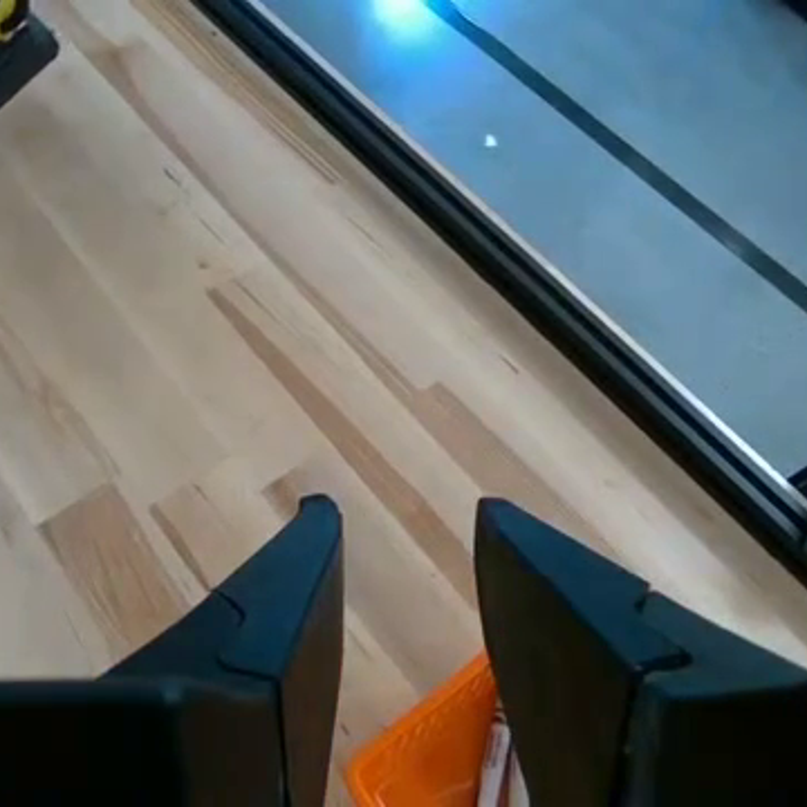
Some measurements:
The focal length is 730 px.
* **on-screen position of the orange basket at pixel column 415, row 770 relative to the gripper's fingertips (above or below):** below
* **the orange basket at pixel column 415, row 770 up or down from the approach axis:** down
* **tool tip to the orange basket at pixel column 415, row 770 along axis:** 0.12 metres
